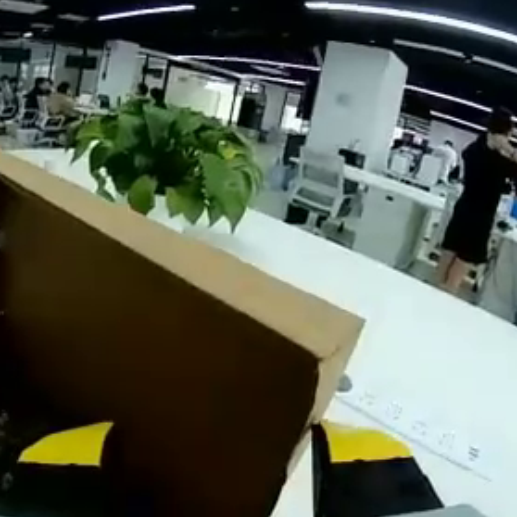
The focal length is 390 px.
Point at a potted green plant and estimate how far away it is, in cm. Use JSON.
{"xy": [178, 156], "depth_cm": 64.8}
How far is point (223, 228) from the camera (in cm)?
100.5
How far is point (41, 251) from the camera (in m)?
0.240
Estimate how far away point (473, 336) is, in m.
0.664
